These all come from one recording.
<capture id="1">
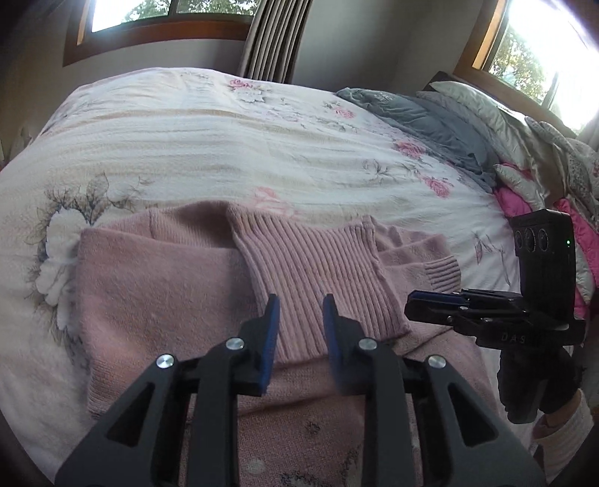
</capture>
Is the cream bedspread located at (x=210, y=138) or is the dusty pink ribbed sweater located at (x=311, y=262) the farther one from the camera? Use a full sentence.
Of the cream bedspread located at (x=210, y=138) and the dusty pink ribbed sweater located at (x=311, y=262), the one sitting further away is the cream bedspread.
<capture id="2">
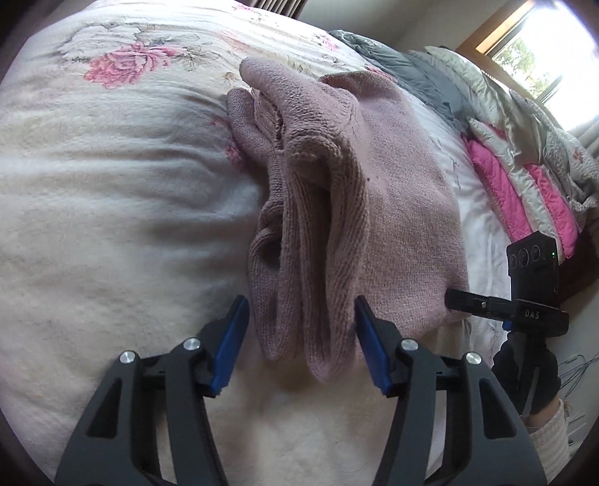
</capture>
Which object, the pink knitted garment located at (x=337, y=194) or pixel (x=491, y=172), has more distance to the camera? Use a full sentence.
Of the pink knitted garment located at (x=337, y=194) and pixel (x=491, y=172), the one farther from the camera is pixel (x=491, y=172).
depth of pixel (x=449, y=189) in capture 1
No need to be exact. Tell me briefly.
Pixel (x=449, y=189) in capture 1 sits 19in from the camera.
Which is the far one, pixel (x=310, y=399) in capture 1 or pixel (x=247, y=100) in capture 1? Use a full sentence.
Of the two, pixel (x=310, y=399) in capture 1 and pixel (x=247, y=100) in capture 1, the farther is pixel (x=247, y=100) in capture 1.
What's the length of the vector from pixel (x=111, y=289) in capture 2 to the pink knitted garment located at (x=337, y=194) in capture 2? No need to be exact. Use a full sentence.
In the real scene, pixel (x=111, y=289) in capture 2 and the pink knitted garment located at (x=337, y=194) in capture 2 are separated by 4in, point to point.
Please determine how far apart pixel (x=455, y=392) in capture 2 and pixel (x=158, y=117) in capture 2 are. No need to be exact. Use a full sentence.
The Euclidean distance from pixel (x=455, y=392) in capture 2 to pixel (x=158, y=117) in capture 2 measures 8in.
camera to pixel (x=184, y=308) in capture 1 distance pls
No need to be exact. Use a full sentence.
From where the picture was taken, pixel (x=184, y=308) in capture 1 is about 6in away.
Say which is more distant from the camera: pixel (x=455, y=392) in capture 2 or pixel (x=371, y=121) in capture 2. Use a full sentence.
When pixel (x=455, y=392) in capture 2 and pixel (x=371, y=121) in capture 2 are compared by camera distance, the farther is pixel (x=371, y=121) in capture 2.
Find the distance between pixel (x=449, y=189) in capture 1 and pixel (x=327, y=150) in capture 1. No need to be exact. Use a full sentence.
Between pixel (x=449, y=189) in capture 1 and pixel (x=327, y=150) in capture 1, the distance is 13in.
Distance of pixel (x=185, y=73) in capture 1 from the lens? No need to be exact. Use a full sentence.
The camera sees pixel (x=185, y=73) in capture 1 at a depth of 21in.
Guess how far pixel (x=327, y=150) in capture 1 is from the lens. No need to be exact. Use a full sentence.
From where the picture was taken, pixel (x=327, y=150) in capture 1 is about 17in away.
